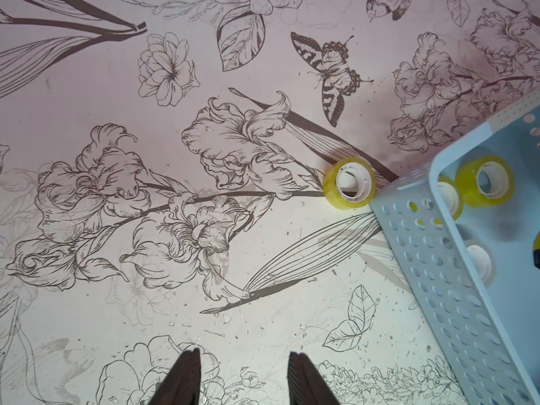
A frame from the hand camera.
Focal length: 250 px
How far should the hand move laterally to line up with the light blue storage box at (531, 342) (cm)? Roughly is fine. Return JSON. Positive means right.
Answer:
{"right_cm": 30}
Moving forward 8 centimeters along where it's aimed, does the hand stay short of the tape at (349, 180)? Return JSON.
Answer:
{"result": true}
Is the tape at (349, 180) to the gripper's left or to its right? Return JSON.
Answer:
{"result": "right"}
